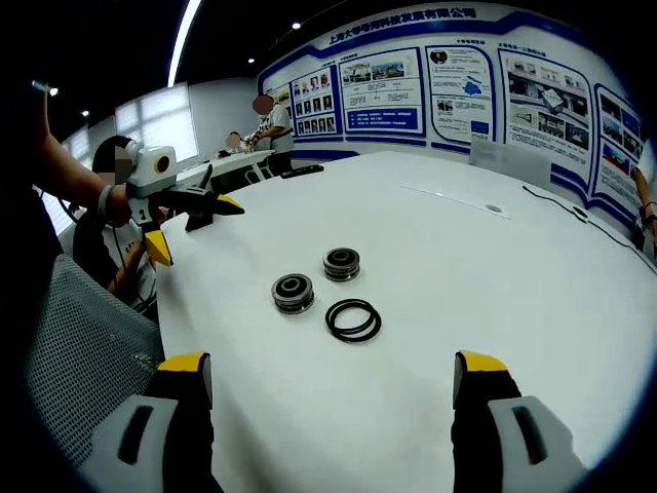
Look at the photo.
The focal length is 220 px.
The wheels at column 294, row 292 sits 0.2 m from the camera.
The point at column 358, row 95 sits 2.2 m from the camera.
The point at column 220, row 300 sits 0.2 m from the camera.
The point at column 329, row 88 sits 2.4 m from the camera.
The point at column 318, row 155 sits 3.3 m from the camera.
The point at column 372, row 311 sits 0.2 m from the camera.
The point at column 193, row 134 sits 3.1 m from the camera.
